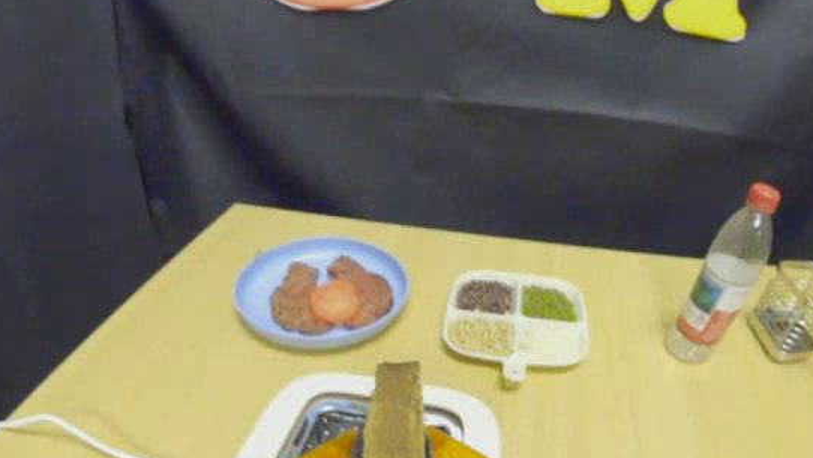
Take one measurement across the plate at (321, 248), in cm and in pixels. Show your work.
Physical span ≈ 20.4 cm
Edges: (234, 292), (408, 292)
Span in pixels = 408 - 234 = 174 px
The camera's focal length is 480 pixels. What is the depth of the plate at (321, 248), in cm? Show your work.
Distance from the camera = focal length * physical span / span in pixels = 480 * 20.4 / 174 = 56.3 cm
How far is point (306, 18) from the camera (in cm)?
69.8
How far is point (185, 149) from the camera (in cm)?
78.9
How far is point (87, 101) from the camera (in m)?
0.653
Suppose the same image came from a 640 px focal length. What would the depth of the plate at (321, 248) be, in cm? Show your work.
Distance from the camera = focal length * physical span / span in pixels = 640 * 20.4 / 174 = 75.0 cm
